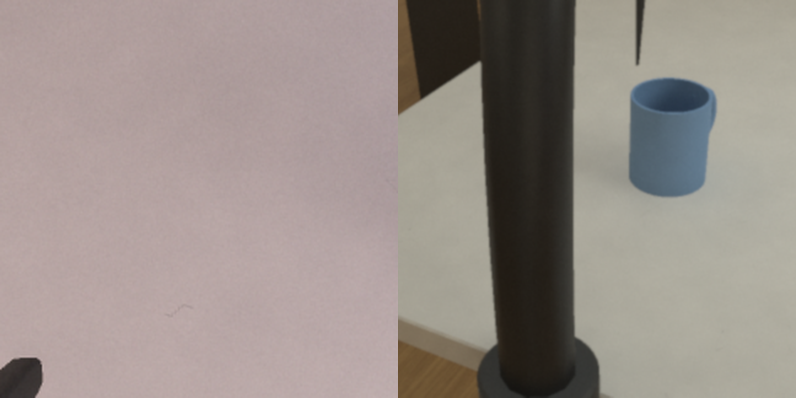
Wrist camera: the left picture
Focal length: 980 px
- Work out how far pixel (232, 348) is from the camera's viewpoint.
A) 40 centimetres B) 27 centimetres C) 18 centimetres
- B)
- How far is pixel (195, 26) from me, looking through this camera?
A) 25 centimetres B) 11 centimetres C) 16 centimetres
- A)
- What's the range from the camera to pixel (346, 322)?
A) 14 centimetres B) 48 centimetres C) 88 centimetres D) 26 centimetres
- D)
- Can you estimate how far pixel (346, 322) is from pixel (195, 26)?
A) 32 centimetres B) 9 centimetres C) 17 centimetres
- B)
